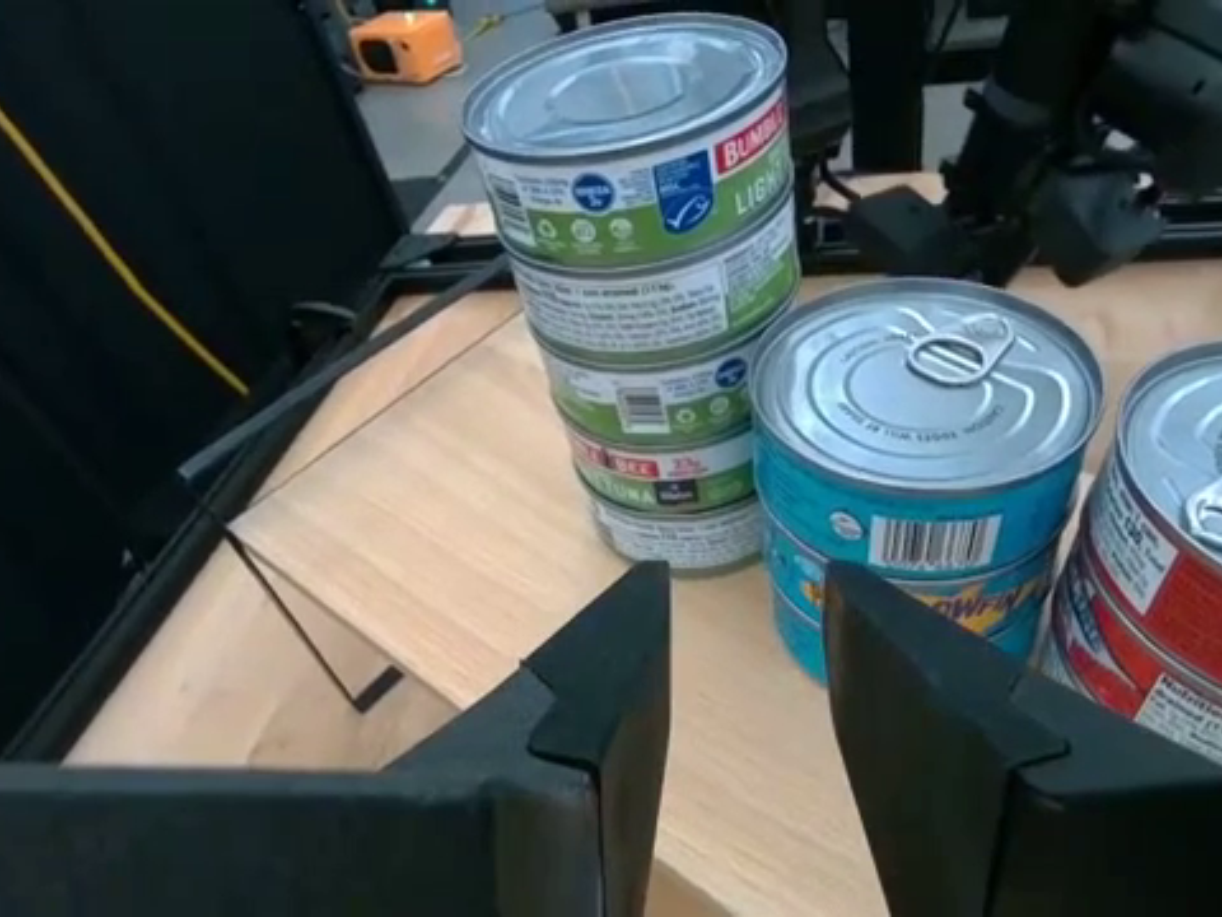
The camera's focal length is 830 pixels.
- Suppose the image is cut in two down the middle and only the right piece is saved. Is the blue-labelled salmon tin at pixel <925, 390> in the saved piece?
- Yes
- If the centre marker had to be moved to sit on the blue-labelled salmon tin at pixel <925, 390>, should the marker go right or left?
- Right
